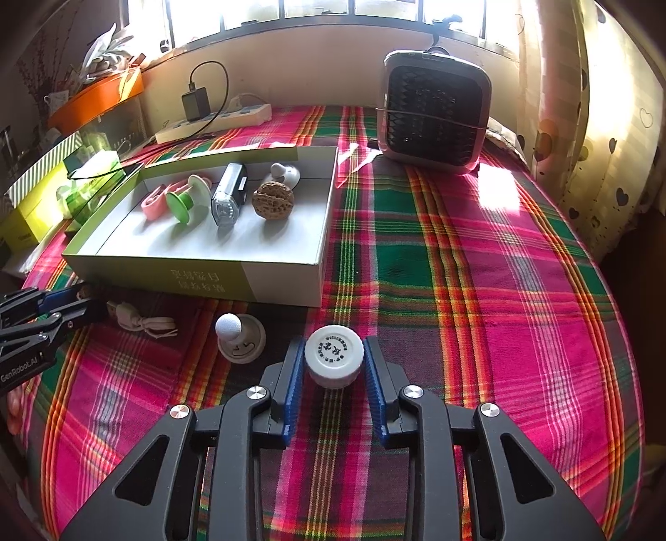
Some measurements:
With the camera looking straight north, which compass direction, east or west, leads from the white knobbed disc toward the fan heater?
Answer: east
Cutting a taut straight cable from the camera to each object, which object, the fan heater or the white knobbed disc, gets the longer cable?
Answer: the fan heater
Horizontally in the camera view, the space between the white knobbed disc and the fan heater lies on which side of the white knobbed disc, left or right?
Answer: right
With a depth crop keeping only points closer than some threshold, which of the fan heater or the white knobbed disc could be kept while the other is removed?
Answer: the white knobbed disc
